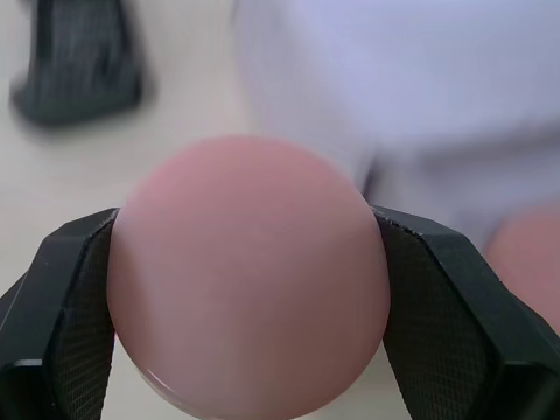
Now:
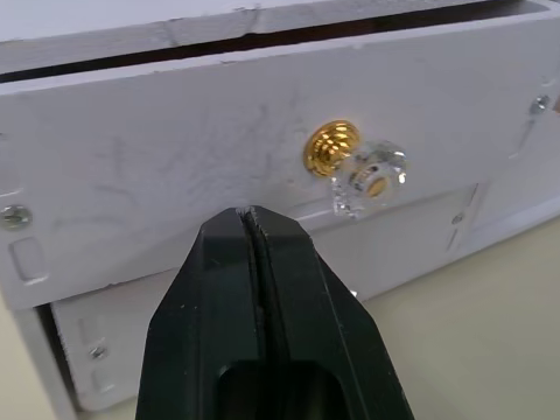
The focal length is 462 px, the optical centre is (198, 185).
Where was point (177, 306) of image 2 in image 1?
on the gripper
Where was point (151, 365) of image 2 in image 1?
on the gripper
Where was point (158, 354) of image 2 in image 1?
on the gripper
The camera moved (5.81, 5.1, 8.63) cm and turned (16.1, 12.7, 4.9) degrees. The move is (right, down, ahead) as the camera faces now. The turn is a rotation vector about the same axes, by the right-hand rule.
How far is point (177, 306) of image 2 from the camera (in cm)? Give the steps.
Match in image 1: it moves with the camera, so can't triangulate
Depth by eye ≈ 6.9 cm
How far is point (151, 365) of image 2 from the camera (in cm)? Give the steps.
Match in image 1: it moves with the camera, so can't triangulate
Depth by eye ≈ 6.0 cm
